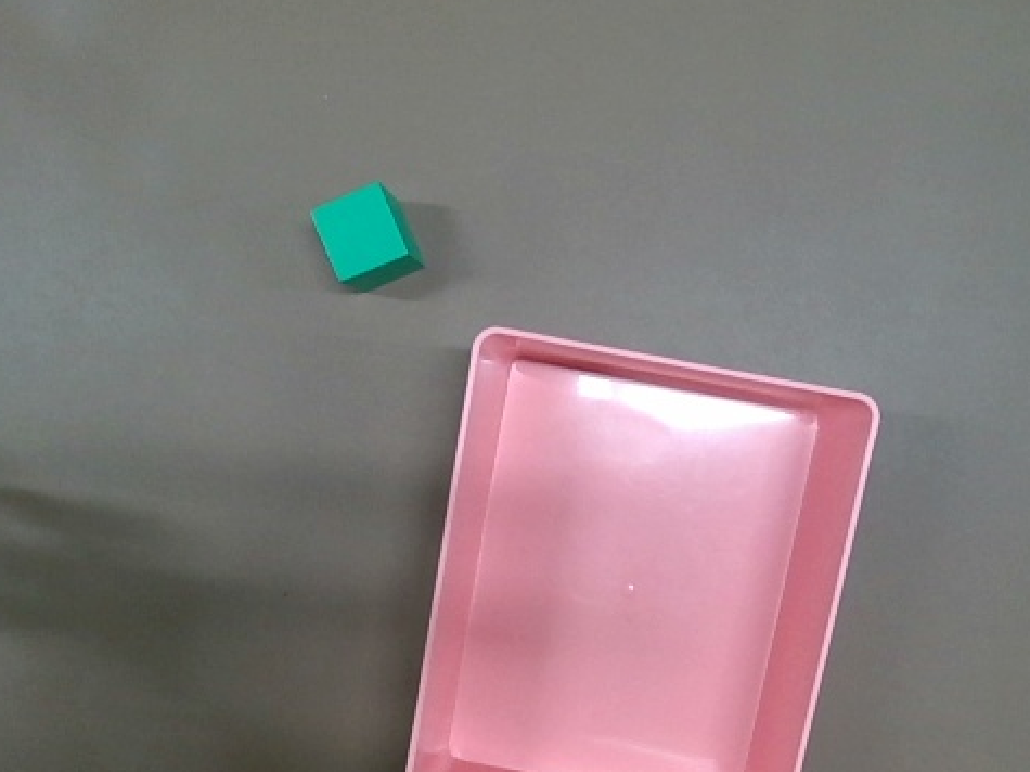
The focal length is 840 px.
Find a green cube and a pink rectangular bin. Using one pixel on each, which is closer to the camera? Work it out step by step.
Green cube: at (369, 243), depth ≈ 53.5 cm
Pink rectangular bin: at (649, 530), depth ≈ 60.2 cm
Depths: 53.5 < 60.2
Closer to the camera: green cube
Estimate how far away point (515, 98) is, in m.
0.57
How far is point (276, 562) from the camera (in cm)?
61.2
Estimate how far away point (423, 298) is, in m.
0.59
